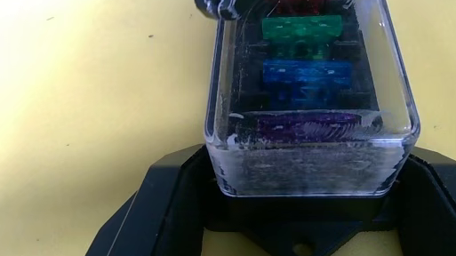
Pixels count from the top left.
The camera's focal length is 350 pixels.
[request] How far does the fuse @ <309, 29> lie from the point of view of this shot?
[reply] 8.5 centimeters
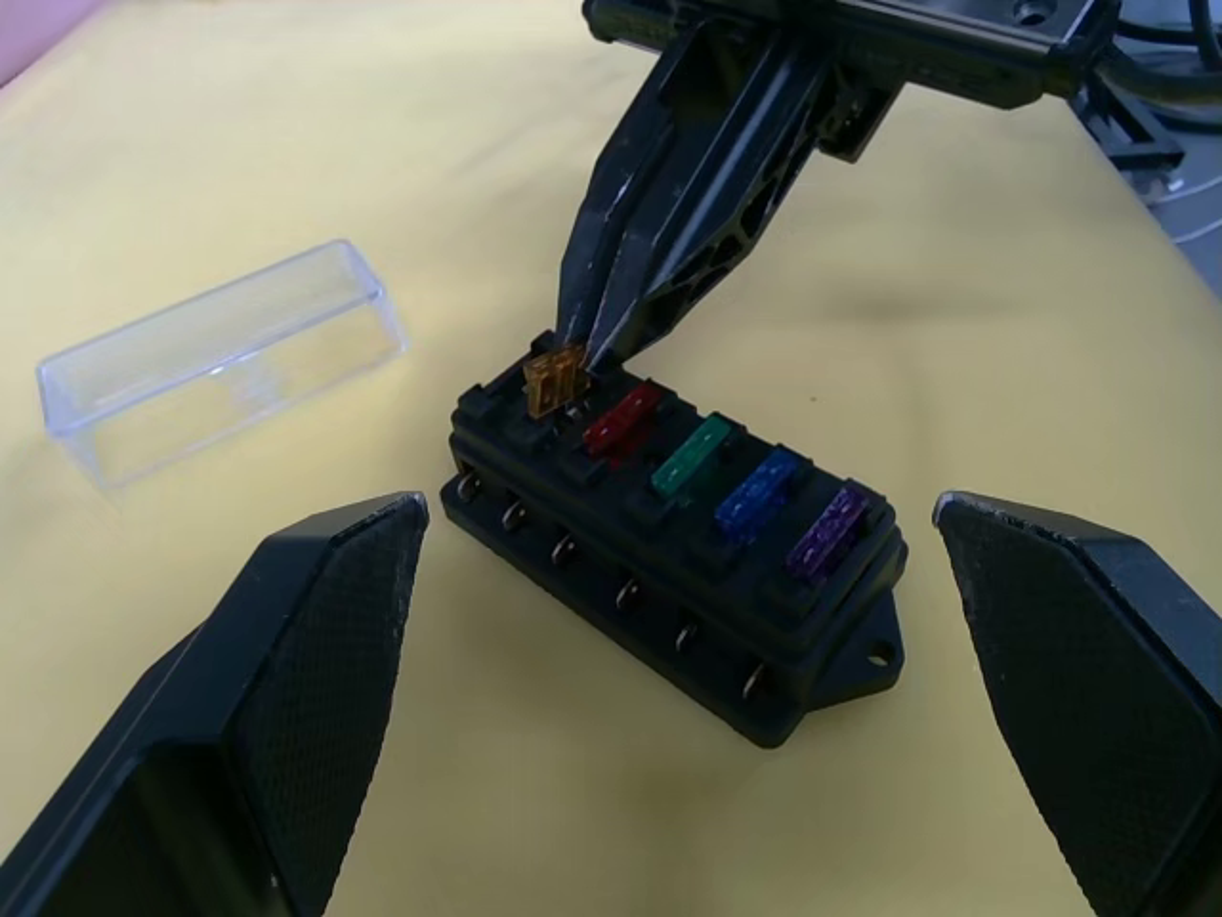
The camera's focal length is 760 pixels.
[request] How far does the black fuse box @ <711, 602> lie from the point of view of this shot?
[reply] 14.2 centimeters
